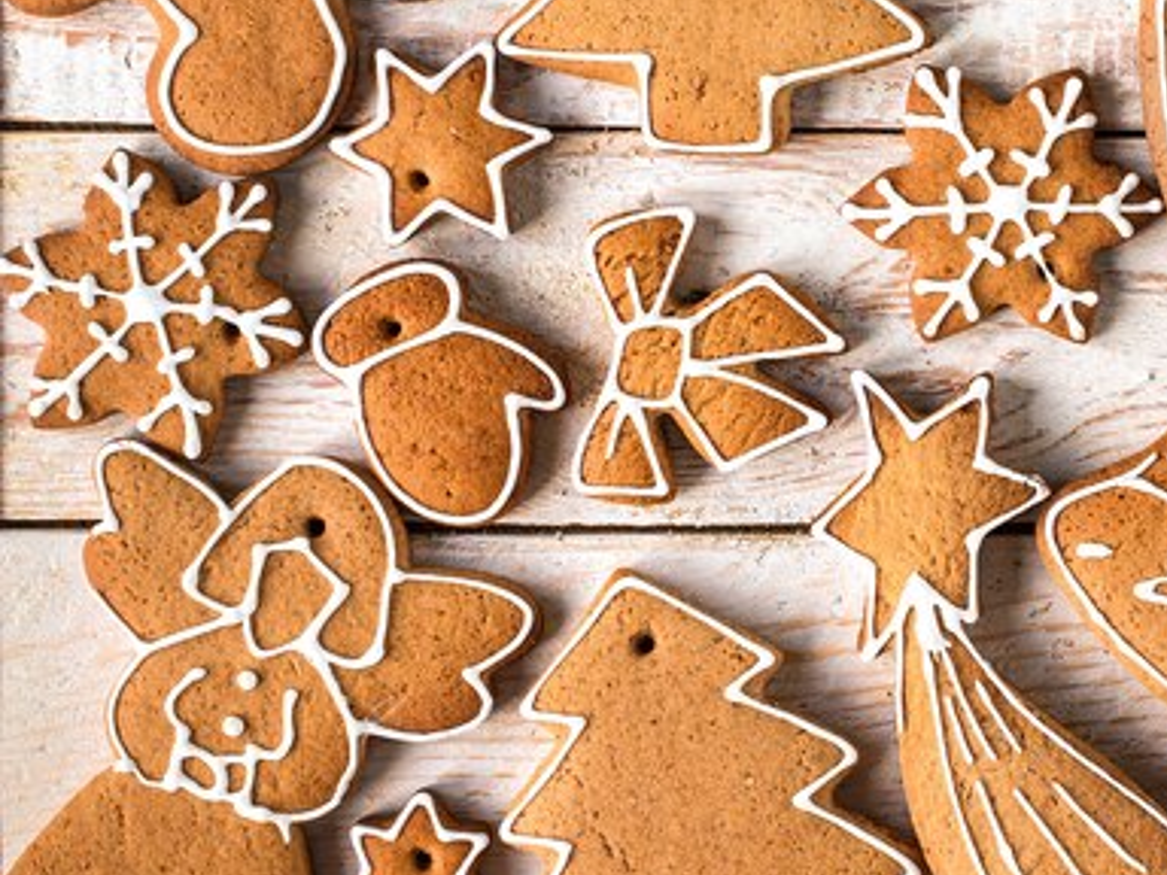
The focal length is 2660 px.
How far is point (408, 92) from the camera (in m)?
0.486
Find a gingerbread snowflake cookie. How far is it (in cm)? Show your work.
Pixel: (1004, 205)
Endpoints: (910, 162), (1104, 250)
Apparent span = √((1104 − 910)² + (250 − 162)²) = 213 px
Real span ≈ 3.9 cm
Distance = focal length × real span / apparent span = 2660 × 3.9 / 213 = 48.7 cm
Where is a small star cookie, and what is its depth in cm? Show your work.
Pixel: (442, 144)
Endpoints: (436, 74), (451, 217)
Apparent span = √((451 − 436)² + (217 − 74)²) = 144 px
Real span ≈ 2.6 cm
Distance = focal length × real span / apparent span = 2660 × 2.6 / 144 = 48.0 cm
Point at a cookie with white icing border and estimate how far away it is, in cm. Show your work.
Pixel: (436, 390)
Endpoints: (366, 277), (506, 508)
Apparent span = √((506 − 366)² + (508 − 277)²) = 270 px
Real span ≈ 4.9 cm
Distance = focal length × real span / apparent span = 2660 × 4.9 / 270 = 48.3 cm
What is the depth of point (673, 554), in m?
0.493
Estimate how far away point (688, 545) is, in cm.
49.4
